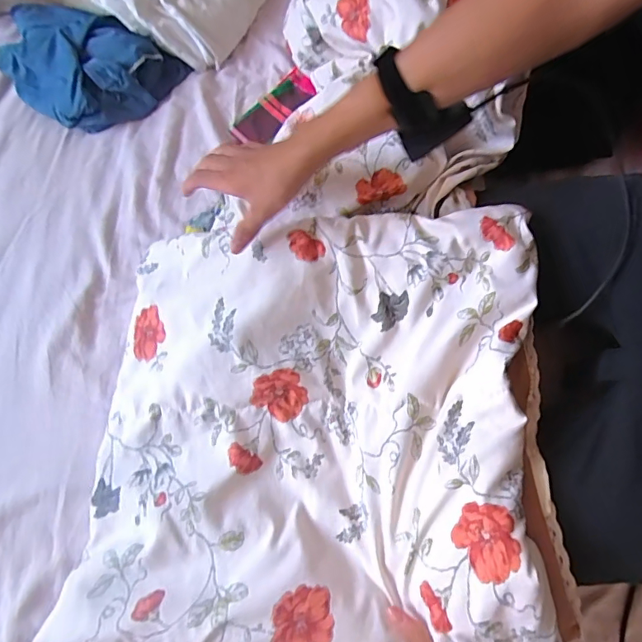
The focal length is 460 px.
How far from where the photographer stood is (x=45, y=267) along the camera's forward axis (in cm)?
64.3

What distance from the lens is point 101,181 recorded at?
2.175ft

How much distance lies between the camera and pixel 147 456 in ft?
1.719

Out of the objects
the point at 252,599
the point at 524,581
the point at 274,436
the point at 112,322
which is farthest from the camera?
the point at 112,322

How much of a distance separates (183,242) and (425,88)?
0.326 metres

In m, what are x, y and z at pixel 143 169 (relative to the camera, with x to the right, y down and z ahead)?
(-0.240, -0.212, 0.667)

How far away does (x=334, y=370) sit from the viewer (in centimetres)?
50.0

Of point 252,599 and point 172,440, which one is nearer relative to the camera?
point 252,599

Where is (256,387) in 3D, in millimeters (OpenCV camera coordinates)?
(-61, 65, 490)

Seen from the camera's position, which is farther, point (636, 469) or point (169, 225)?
point (169, 225)

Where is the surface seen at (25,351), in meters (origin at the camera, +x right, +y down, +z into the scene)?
(-0.344, 0.032, 0.612)

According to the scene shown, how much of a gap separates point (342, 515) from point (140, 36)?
2.190ft

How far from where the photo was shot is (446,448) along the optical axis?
42.6 cm

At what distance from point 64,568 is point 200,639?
201mm

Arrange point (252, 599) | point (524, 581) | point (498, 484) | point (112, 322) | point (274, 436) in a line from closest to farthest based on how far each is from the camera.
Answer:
point (524, 581)
point (498, 484)
point (252, 599)
point (274, 436)
point (112, 322)

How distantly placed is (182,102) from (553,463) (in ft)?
2.176

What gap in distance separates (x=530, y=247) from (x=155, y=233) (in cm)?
47.6

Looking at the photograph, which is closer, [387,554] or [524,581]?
[524,581]

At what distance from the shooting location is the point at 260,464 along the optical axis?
1.625 feet

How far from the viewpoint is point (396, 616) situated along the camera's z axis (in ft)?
1.356

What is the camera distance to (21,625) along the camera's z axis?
536 millimetres

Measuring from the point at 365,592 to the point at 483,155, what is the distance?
0.474 m

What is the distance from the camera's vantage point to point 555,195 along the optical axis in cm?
46.8
